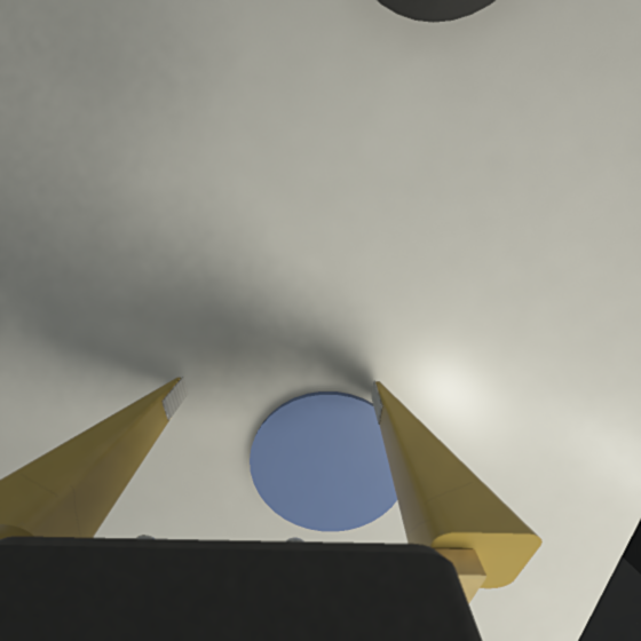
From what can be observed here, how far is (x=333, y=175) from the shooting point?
115 mm

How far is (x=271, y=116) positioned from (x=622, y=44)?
5.95 inches

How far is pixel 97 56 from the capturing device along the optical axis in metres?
0.108

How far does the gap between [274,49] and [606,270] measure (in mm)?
188

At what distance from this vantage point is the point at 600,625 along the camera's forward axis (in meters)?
0.999

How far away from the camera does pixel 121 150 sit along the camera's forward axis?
0.115 metres

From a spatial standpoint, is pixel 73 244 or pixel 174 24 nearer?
pixel 174 24

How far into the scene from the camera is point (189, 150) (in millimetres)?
114

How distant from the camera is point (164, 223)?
0.398 feet

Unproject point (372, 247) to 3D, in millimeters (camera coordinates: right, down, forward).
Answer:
(26, -36, 121)

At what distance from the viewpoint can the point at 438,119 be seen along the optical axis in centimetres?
10.9

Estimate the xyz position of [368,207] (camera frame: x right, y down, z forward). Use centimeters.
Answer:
(2.3, -5.5, 11.7)

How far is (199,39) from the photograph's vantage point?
0.105 meters

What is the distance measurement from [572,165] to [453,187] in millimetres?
54

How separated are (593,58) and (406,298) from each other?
0.125m
